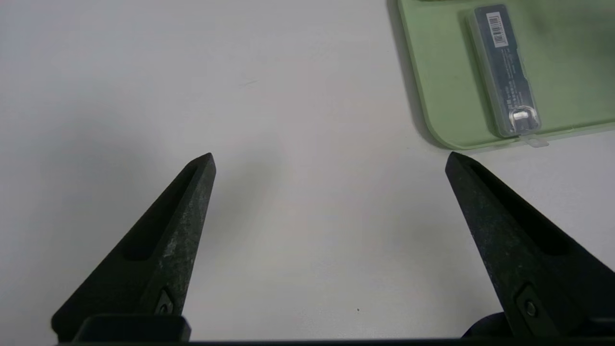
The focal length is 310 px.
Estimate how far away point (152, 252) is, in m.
0.077
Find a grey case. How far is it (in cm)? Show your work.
Location: (505, 72)
Edges: (483, 76), (521, 65)
Apparent size = √((521 - 483)² + (76 - 65)²) = 40 px
True size ≈ 3.6 cm
Distance from the camera = focal length × true size / apparent size = 310 × 3.6 / 40 = 27.9 cm
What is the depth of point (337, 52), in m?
0.291
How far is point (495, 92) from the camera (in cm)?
27.8
